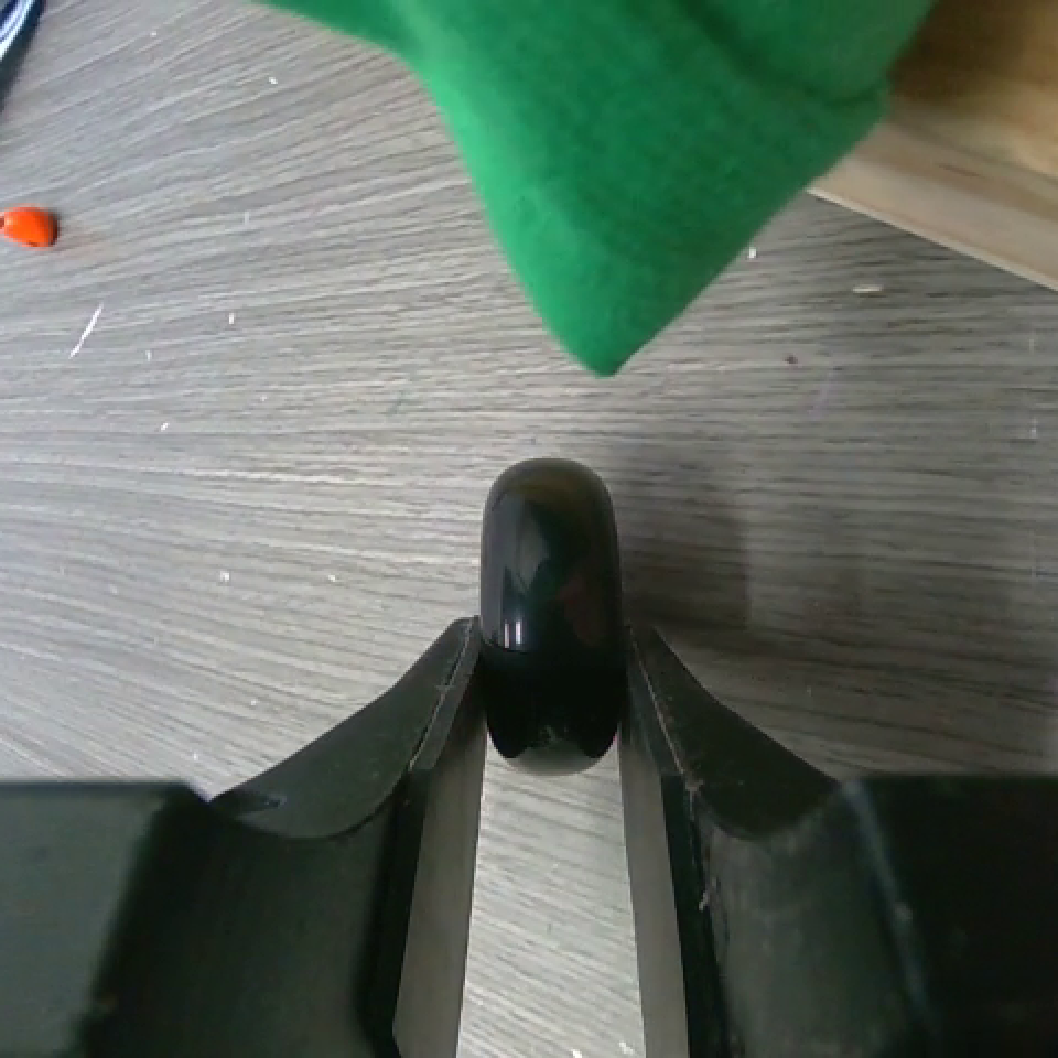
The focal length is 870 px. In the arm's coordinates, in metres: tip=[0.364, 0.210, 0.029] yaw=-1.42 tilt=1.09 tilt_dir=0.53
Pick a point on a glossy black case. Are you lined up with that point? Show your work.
Glossy black case: pixel (547, 552)
Going straight down, the gripper lands at: (604, 640)
Gap right in the image ≈ 0.017 m, ignoring height (the point only appears left of the landing spot because of the viewpoint)
Gap up in the image ≈ 0.014 m
Image right, in the arm's axes = (cos(yaw), sin(yaw)) = (cos(-1.42), sin(-1.42)) = (0.150, -0.989)
Image up, in the arm's axes = (-sin(yaw), cos(yaw)) = (0.989, 0.150)
Move = gap right × image right + gap up × image up = 0.017 × (0.150, -0.989) + 0.014 × (0.989, 0.150) = (0.016, -0.015) m
New position = tip + move = (0.364, 0.210) + (0.016, -0.015) = (0.380, 0.195) m
Length of the move = √(0.016² + (-0.015)²) = 0.022 m
Lined up (within 0.02 m)? 0.022 ≥ 0.02, so no
